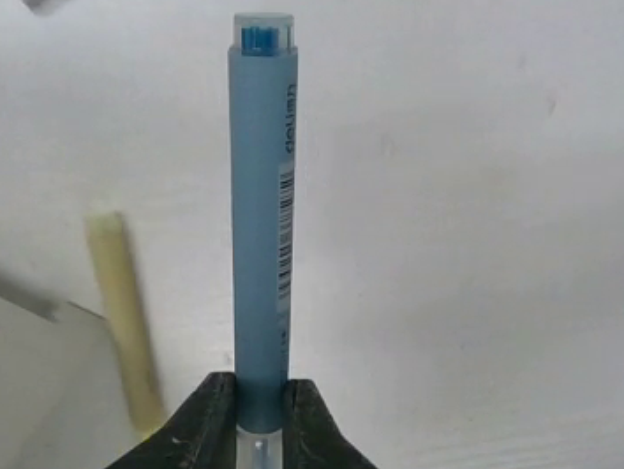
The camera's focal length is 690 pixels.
[INFO] pixel (164, 108) depth: 23 centimeters
[INFO] pixel (422, 50) distance from lens: 22 centimeters
[INFO] camera depth of pixel (92, 92): 22 centimeters
[INFO] camera range to pixel (34, 233): 23 centimeters
[INFO] pixel (575, 110) observed depth: 23 centimeters
[INFO] pixel (422, 50) to pixel (92, 92) straight line: 10 centimeters
